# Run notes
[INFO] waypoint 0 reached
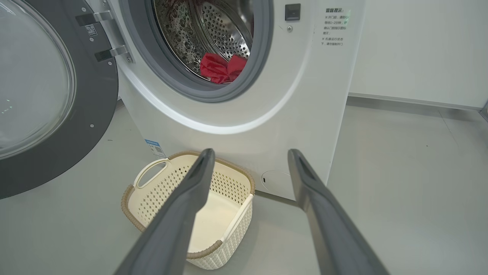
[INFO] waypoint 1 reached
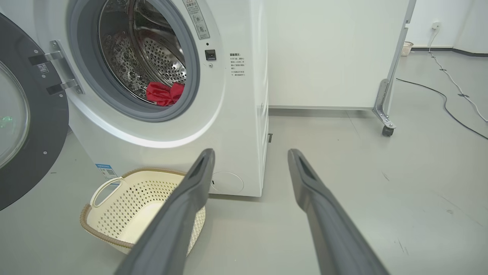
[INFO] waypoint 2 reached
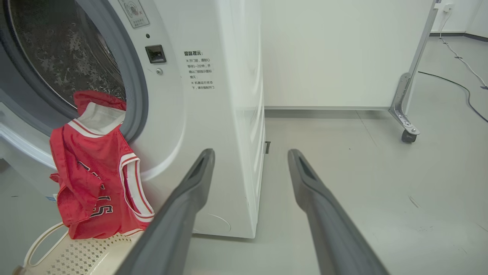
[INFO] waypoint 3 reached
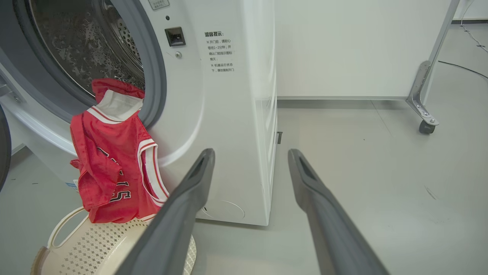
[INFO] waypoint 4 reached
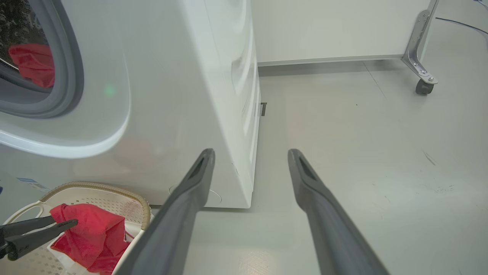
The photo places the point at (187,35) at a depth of 16.6 centimeters.
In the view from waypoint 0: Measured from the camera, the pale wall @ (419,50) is 65.6 centimeters away.
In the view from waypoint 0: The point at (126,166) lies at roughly 74.4 centimeters from the camera.
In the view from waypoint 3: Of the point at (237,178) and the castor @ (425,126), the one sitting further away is the castor @ (425,126).
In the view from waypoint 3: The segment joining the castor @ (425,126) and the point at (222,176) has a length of 81.3 centimeters.
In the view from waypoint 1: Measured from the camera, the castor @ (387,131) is 87.0 centimeters away.
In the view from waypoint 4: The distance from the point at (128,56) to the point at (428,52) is 122.8 centimeters.
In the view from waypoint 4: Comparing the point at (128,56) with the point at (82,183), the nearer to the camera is the point at (128,56).
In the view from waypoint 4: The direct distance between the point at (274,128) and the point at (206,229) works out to 37.9 centimeters.
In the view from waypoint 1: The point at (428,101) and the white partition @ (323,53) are 89.9 centimeters apart.
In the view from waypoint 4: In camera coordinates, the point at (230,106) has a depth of 28.6 centimeters.
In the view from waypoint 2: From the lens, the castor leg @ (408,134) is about 70.8 centimeters away.
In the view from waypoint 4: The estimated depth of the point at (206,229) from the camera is 43.0 centimeters.
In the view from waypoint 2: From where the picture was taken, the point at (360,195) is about 56.8 centimeters away.
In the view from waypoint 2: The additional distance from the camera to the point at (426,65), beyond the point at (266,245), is 88.7 centimeters.
